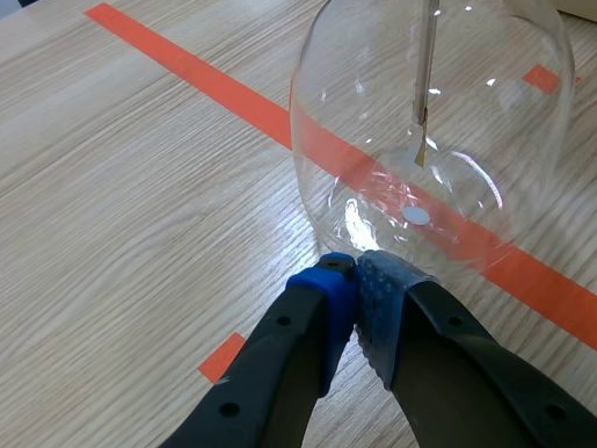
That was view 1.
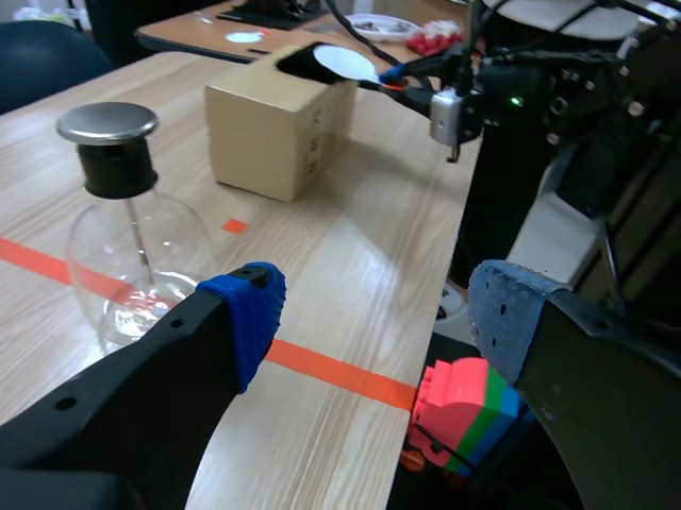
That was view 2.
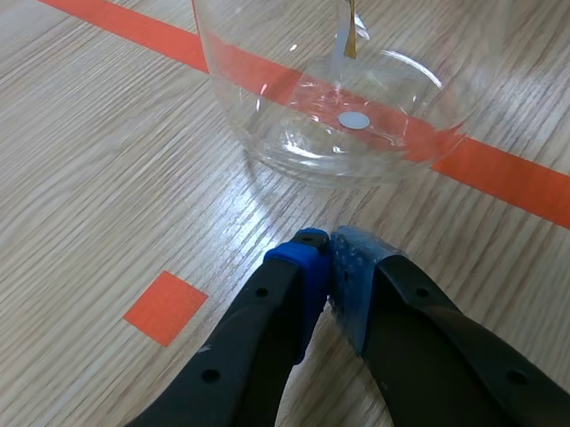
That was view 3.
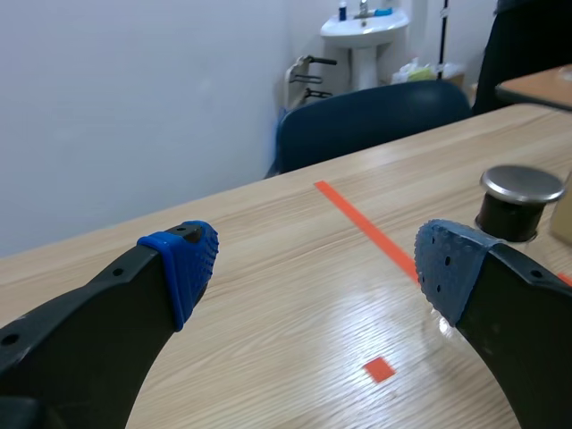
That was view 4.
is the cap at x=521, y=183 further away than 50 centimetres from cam no
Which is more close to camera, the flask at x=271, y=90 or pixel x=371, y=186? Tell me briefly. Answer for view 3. It's pixel x=371, y=186.
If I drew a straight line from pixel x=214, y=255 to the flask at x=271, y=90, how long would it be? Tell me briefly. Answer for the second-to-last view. It comes to 8.1 centimetres.
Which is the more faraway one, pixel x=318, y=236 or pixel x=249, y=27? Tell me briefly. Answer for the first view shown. Pixel x=249, y=27 is farther.
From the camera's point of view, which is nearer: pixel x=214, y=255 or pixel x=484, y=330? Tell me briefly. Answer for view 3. Pretty sure it's pixel x=484, y=330.
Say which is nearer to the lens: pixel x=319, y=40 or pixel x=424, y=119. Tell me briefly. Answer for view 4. Pixel x=424, y=119 is nearer the lens.
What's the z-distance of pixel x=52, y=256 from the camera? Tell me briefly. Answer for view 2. 35.8 centimetres.
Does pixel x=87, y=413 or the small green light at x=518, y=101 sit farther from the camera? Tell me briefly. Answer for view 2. The small green light at x=518, y=101 is more distant.
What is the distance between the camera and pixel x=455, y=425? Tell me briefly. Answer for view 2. Somewhere near 25.4 centimetres.
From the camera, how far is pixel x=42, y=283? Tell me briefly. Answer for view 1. Around 21.1 centimetres.
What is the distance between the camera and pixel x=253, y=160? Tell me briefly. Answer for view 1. I'd estimate 23.8 centimetres.
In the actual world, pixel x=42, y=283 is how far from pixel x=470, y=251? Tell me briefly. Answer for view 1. Straight line: 18.9 centimetres.
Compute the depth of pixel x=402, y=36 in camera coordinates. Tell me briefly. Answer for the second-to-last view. Estimated at 19.3 centimetres.
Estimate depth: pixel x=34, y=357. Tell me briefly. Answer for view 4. Roughly 6.1 centimetres from the viewpoint.
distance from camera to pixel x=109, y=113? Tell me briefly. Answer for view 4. 90.0 centimetres from the camera.
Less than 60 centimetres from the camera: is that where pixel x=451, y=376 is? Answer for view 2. yes
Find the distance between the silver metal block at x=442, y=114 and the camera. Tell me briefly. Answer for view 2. The camera is 35.4 centimetres from the silver metal block at x=442, y=114.
